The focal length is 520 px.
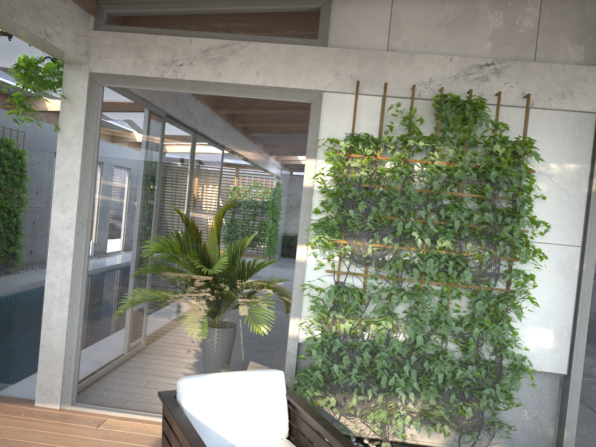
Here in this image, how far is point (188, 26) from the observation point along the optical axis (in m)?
3.98

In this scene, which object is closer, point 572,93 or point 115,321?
point 572,93

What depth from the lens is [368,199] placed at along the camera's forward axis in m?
3.87

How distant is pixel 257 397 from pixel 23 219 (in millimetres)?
9139

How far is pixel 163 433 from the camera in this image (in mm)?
2848

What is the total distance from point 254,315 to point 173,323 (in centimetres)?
65

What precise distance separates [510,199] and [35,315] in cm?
646

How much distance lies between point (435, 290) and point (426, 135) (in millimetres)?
1154

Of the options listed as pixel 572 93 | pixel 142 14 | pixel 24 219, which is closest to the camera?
pixel 572 93

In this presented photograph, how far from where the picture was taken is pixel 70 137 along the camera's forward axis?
4018 millimetres

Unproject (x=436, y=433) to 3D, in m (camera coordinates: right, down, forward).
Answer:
(1.05, 1.60, 3.93)

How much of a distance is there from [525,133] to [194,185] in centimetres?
246

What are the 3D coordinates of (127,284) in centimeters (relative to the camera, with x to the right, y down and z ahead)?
(-134, 48, 406)

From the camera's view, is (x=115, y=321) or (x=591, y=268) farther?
(x=115, y=321)

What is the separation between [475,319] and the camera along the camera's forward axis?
350 cm

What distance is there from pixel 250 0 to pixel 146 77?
38.6 inches

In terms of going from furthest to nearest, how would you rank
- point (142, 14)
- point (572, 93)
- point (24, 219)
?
point (24, 219), point (142, 14), point (572, 93)

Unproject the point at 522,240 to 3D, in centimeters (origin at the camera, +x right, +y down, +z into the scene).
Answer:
(160, 12, 366)

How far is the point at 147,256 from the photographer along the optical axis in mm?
4043

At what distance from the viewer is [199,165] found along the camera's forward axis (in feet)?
13.1

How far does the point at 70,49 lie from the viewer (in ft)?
12.3

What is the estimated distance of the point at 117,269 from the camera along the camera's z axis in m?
4.06
